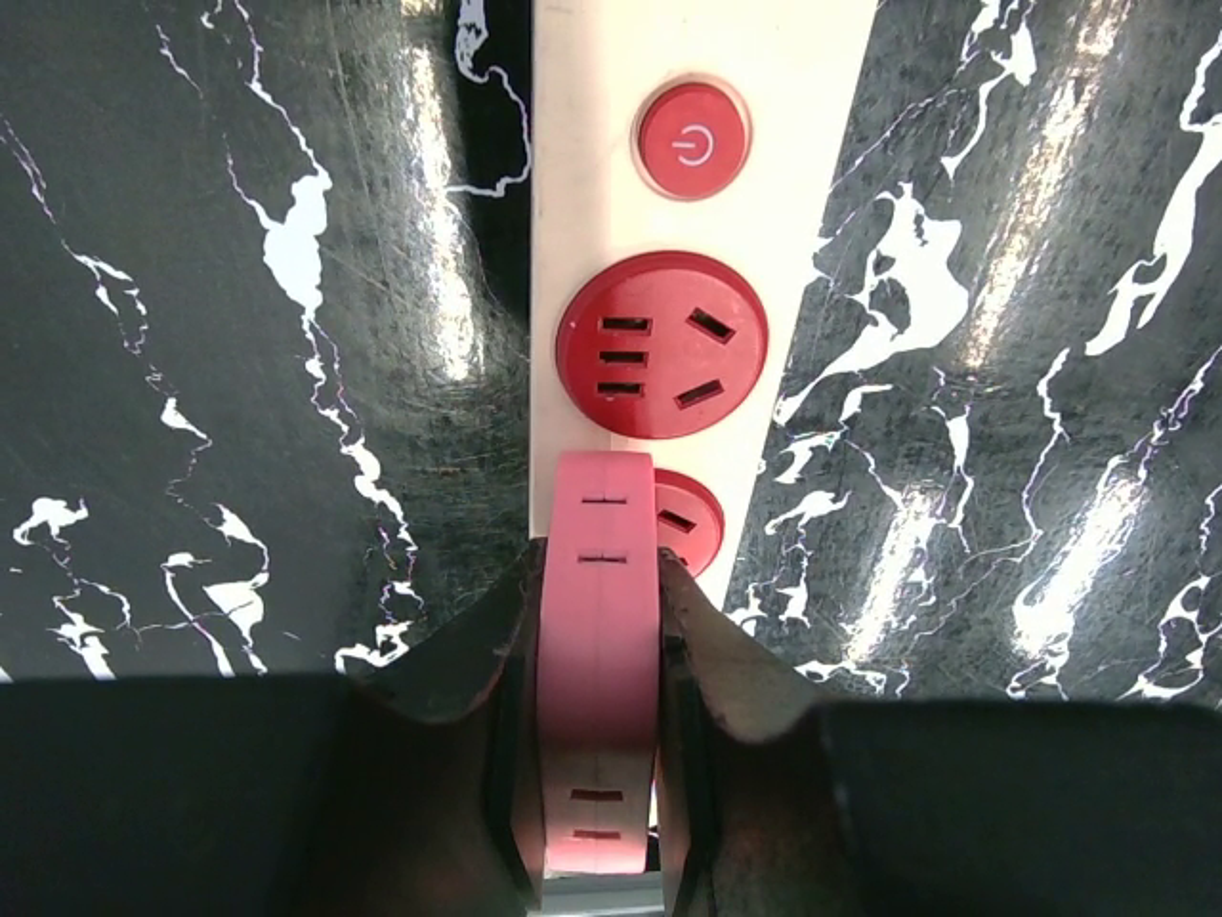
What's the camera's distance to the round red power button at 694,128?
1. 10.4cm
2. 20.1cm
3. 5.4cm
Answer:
1.
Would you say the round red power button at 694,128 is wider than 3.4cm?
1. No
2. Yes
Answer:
1.
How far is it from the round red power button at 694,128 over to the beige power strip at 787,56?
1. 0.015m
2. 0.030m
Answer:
1.
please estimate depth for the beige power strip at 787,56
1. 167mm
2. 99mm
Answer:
2.
